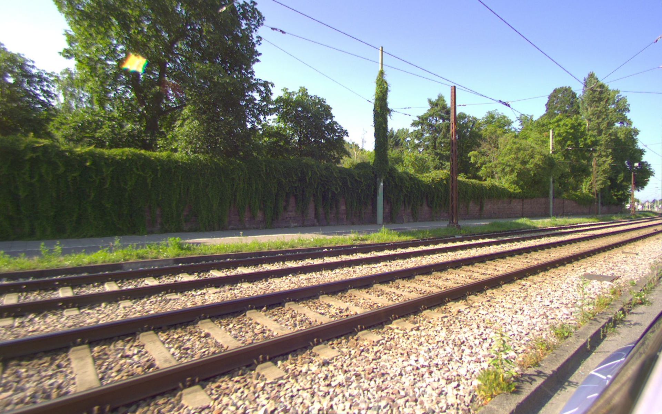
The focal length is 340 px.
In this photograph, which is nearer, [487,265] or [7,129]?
[487,265]

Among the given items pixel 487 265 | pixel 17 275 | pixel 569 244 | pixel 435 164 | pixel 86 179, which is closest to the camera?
pixel 17 275

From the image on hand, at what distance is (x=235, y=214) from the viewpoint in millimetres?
14943

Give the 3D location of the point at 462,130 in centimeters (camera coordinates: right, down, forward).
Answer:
(2217, -1142, 5567)

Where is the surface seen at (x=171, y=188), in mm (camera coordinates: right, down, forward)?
(-5901, -524, 12984)

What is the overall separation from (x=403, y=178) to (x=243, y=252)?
1506 cm

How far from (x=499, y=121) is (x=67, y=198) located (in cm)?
6672

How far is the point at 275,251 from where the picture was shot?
9517 millimetres

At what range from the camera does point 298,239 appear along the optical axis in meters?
11.3

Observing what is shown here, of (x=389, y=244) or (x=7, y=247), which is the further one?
(x=389, y=244)

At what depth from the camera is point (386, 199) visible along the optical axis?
21.6 metres

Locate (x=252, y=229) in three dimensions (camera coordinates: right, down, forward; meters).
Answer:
(-3.27, 1.12, 15.15)

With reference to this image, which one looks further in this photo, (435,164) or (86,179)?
(435,164)

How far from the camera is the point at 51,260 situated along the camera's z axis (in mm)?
6885

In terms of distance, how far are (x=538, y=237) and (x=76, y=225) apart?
1849 centimetres

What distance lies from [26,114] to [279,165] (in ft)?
38.8

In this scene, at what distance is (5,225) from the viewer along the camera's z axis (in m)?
9.99

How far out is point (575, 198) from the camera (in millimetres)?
49893

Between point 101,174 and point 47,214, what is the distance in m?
1.88

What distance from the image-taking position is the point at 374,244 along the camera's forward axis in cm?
1212

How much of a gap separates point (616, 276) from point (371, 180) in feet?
45.2

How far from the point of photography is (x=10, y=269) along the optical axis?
6.22 meters

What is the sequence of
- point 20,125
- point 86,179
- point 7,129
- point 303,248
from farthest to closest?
point 20,125
point 7,129
point 86,179
point 303,248
